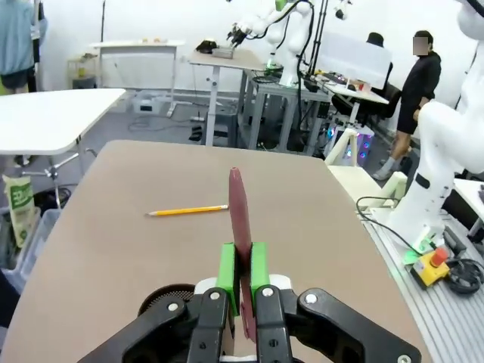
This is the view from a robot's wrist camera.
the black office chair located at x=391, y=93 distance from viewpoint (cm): 288.1
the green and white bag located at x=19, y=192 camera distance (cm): 120.2
